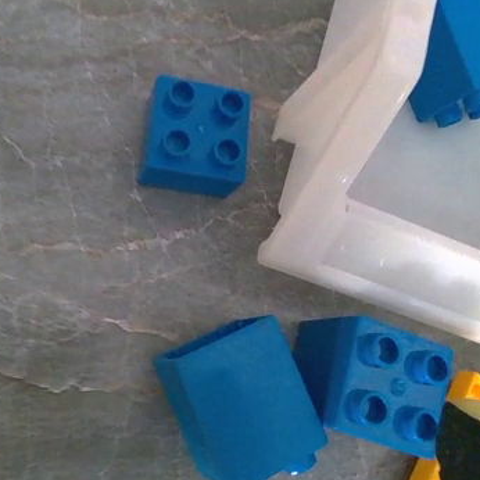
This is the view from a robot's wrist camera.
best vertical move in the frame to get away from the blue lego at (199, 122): down
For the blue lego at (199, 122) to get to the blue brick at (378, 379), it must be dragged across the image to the right.
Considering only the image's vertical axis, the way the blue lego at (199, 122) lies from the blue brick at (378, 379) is up.
